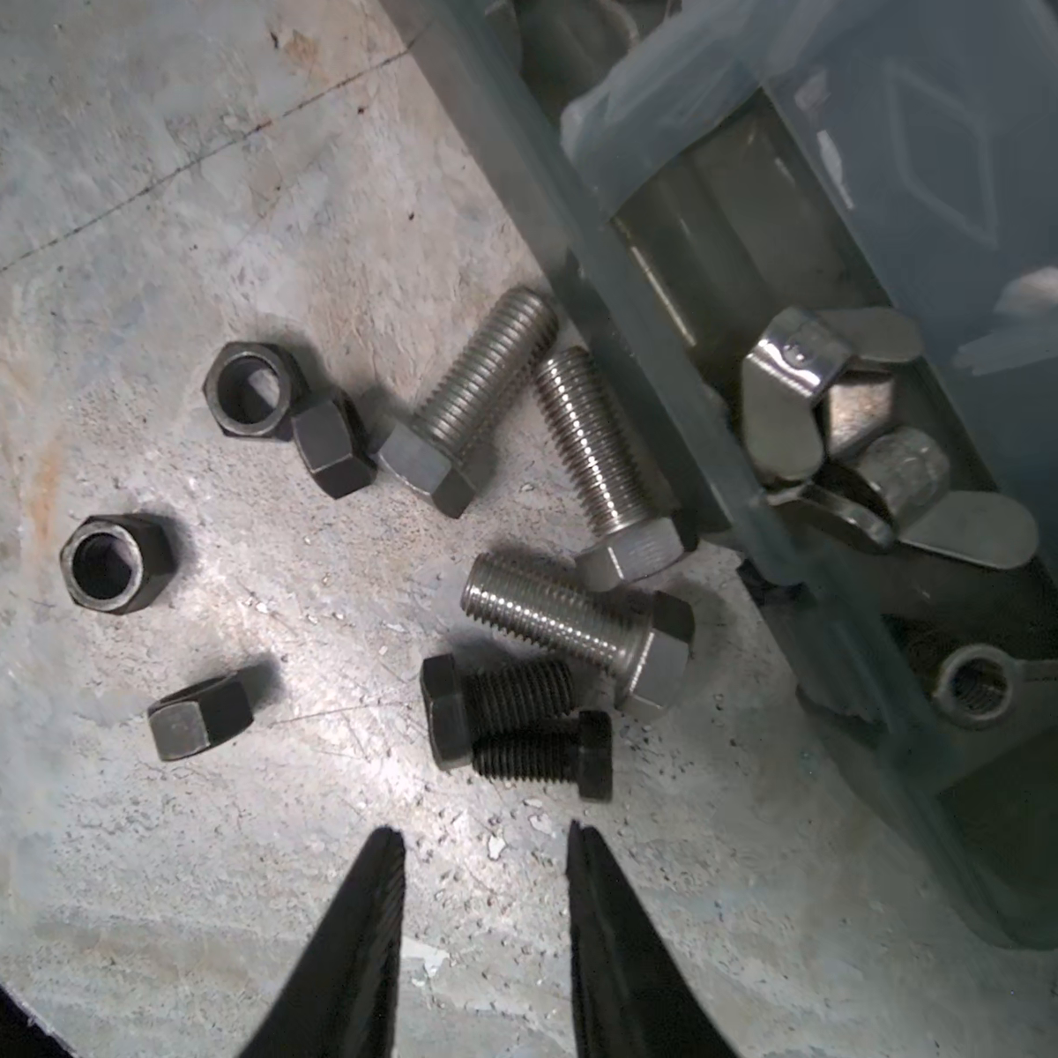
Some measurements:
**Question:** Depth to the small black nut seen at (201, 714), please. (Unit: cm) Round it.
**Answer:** Maybe 13 centimetres.

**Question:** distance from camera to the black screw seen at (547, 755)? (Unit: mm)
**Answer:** 134 millimetres from the camera.

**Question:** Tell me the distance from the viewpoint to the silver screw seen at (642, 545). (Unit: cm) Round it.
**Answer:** It's roughly 12 centimetres from the lens.

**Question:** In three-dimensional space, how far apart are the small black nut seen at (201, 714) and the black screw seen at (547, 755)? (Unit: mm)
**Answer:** Best guess: 77 millimetres.

